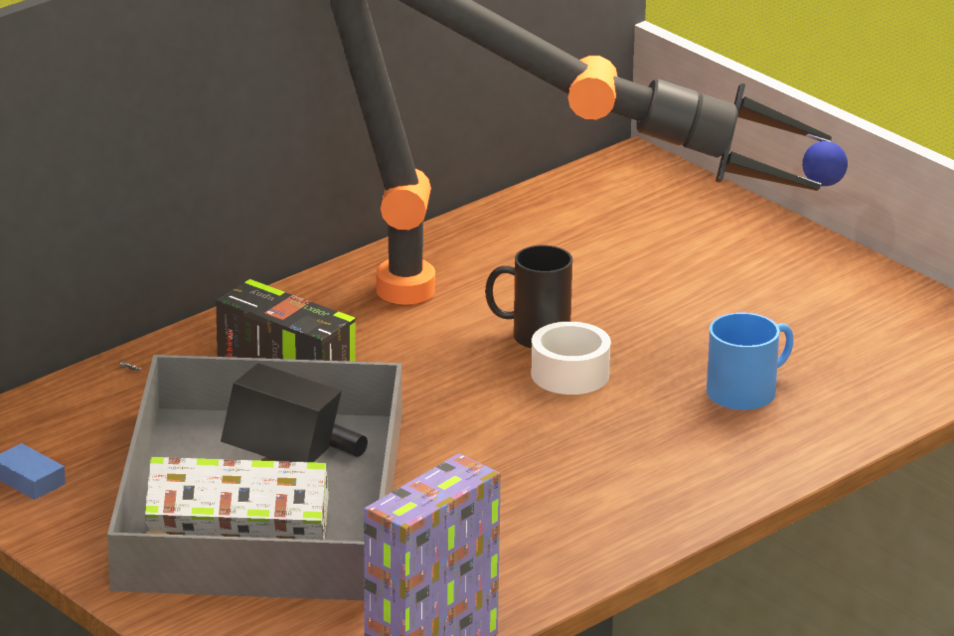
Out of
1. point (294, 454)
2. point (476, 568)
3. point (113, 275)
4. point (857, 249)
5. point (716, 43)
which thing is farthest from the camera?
point (716, 43)

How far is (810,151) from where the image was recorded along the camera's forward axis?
4.396 metres

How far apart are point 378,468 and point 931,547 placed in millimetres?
956

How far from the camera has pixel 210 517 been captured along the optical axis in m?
3.964

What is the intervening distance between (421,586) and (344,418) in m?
0.566

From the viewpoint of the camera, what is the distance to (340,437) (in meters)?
4.188

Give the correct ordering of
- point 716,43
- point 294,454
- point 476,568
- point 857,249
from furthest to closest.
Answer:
point 716,43, point 857,249, point 294,454, point 476,568

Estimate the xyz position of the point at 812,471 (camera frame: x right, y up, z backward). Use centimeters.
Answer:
(39.7, -18.2, -418.1)

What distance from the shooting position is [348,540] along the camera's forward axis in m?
4.034

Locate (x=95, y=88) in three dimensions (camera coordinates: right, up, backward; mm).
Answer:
(-459, 276, -4248)

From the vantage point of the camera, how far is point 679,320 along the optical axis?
4.495m

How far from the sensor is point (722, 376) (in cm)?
429.1

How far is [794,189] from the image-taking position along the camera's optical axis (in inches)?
186.74

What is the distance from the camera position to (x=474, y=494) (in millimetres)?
3751

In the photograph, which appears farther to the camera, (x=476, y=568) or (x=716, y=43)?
(x=716, y=43)

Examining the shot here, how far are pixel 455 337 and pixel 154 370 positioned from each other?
0.425m

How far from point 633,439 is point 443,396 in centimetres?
24.9

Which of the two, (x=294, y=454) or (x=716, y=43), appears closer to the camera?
(x=294, y=454)

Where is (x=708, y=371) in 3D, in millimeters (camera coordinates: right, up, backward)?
(283, -65, -4320)

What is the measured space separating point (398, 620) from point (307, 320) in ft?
2.162

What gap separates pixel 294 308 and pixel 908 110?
3.060 meters

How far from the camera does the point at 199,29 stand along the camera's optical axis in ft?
14.194
